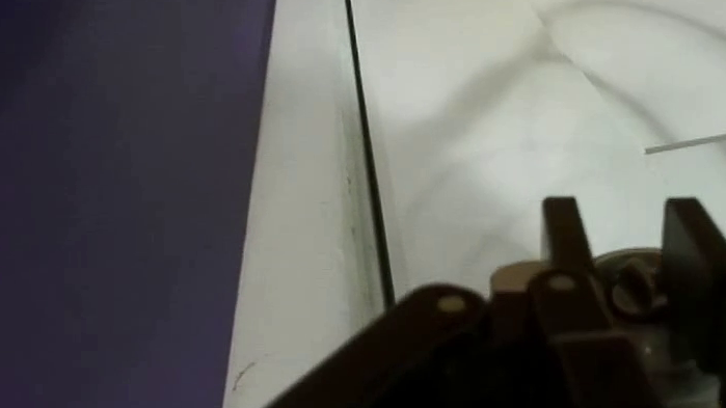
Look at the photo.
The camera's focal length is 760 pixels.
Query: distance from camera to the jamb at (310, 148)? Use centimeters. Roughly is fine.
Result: Its depth is about 35 centimeters.
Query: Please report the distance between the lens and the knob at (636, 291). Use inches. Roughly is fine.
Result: 7 inches or so.
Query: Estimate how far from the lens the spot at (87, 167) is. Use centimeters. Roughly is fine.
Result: That's 42 centimeters.
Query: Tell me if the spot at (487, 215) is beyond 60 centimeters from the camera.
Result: No
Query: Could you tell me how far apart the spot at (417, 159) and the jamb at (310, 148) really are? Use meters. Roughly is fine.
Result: Looks like 0.05 meters.
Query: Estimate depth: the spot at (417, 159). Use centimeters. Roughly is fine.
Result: The camera is 37 centimeters from the spot at (417, 159).
